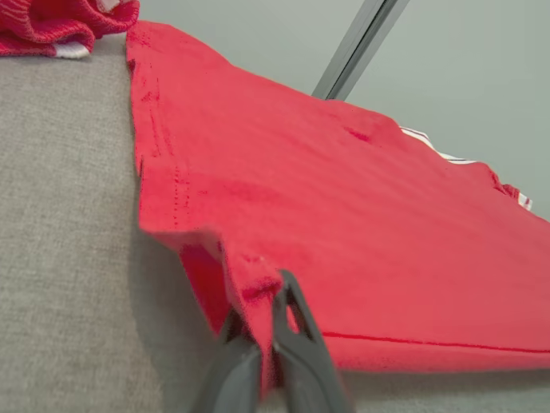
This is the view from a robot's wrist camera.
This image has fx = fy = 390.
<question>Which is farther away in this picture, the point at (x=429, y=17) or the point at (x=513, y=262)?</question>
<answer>point at (x=429, y=17)</answer>
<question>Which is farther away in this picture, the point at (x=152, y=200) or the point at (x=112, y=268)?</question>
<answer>point at (x=152, y=200)</answer>
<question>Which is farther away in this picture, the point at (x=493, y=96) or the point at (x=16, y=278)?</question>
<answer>point at (x=493, y=96)</answer>
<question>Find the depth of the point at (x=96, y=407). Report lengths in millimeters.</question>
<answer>105</answer>
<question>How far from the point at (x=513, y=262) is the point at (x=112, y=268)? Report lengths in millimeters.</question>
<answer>243</answer>
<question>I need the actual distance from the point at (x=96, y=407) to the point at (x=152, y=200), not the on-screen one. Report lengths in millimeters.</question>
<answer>83</answer>
